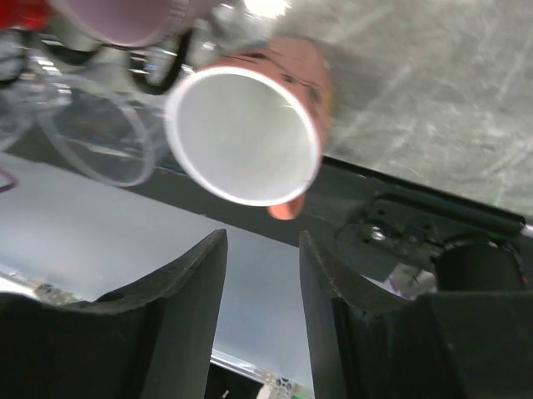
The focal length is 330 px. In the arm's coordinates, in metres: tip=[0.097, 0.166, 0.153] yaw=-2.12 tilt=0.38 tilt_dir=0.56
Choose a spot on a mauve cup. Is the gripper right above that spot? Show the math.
Mauve cup: at (119, 22)
Going straight down, the gripper lands at: (289, 183)
Offset right in the picture ≈ -0.105 m
Offset up in the picture ≈ 0.070 m
Picture right, in the arm's axes = (cos(yaw), sin(yaw)) = (cos(-2.12), sin(-2.12)) = (-0.522, -0.853)
Picture up, in the arm's axes = (-sin(yaw), cos(yaw)) = (0.853, -0.522)
Move = offset right * picture right + offset up * picture up = -0.105 * (-0.522, -0.853) + 0.070 * (0.853, -0.522) = (0.115, 0.053) m
Target = tip + move = (0.097, 0.166) + (0.115, 0.053) = (0.212, 0.219) m
Length of the move = sqrt(0.115^2 + 0.053^2) = 0.127 m
Lined up (within 0.02 m)? 0.127 >= 0.02, so no
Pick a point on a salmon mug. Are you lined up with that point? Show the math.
Salmon mug: at (246, 118)
Going straight down, the gripper lands at: (289, 183)
Offset right in the picture ≈ -0.037 m
Offset up in the picture ≈ 0.018 m
Picture right, in the arm's axes = (cos(yaw), sin(yaw)) = (cos(-2.12), sin(-2.12)) = (-0.522, -0.853)
Picture up, in the arm's axes = (-sin(yaw), cos(yaw)) = (0.853, -0.522)
Move = offset right * picture right + offset up * picture up = -0.037 * (-0.522, -0.853) + 0.018 * (0.853, -0.522) = (0.035, 0.022) m
Target = tip + move = (0.097, 0.166) + (0.035, 0.022) = (0.132, 0.188) m
Length of the move = sqrt(0.035^2 + 0.022^2) = 0.041 m
Lined up (within 0.02 m)? 0.041 >= 0.02, so no
